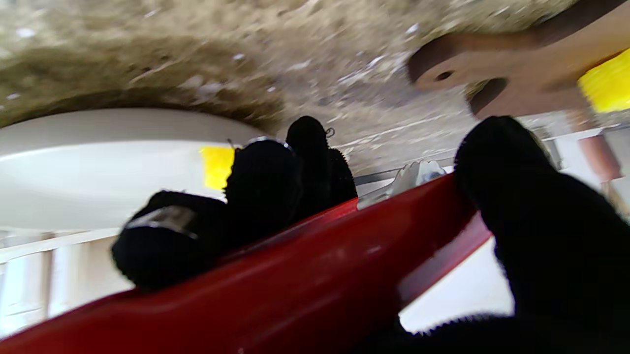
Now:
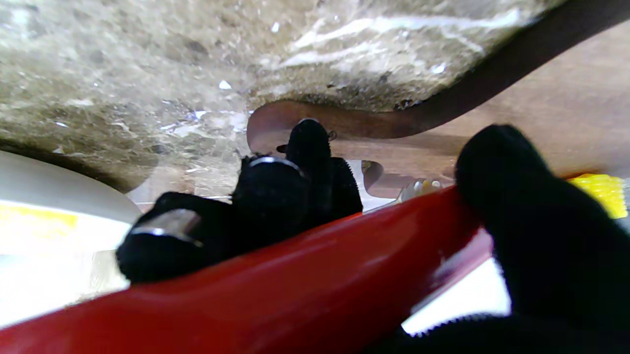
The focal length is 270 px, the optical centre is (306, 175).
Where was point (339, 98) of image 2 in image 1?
[492, 23]
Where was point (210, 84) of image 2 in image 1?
[403, 30]
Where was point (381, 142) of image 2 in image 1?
[521, 56]
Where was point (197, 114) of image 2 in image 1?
[374, 60]
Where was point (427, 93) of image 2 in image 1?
[565, 5]
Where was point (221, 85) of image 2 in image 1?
[410, 29]
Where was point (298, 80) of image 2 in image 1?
[470, 13]
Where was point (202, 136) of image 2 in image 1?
[363, 82]
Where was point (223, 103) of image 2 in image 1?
[401, 45]
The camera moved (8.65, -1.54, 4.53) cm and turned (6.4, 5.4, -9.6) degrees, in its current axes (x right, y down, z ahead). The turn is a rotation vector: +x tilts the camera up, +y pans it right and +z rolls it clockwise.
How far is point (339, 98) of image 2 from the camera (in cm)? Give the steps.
Same point in image 1: (492, 23)
Lens distortion: small
Without the rotation = (492, 23) rotated by (-6.4, -5.4, 9.6) degrees = (467, 95)
Disparity in x = 467 - 339 = 128 px
Pixels from centre = 467 - 306 = 161 px
Depth = (focal length × move right - pixels from centre × move ahead) / disparity = (270 × 8.65 - 161 × 4.53) / 128 = (2335.5 - 729.33) / 128 = 1606.17 / 128 = 12.5 cm
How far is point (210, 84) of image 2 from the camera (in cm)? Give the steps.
Same point in image 1: (403, 30)
Lens distortion: small
Without the rotation = (403, 30) rotated by (-6.4, -5.4, 9.6) degrees = (390, 85)
Disparity in x = 390 - 210 = 180 px
Pixels from centre = 390 - 306 = 84 px
Depth = (focal length × move right - pixels from centre × move ahead) / disparity = (270 × 8.65 - 84 × 4.53) / 180 = (2335.5 - 380.52) / 180 = 1954.98 / 180 = 10.9 cm
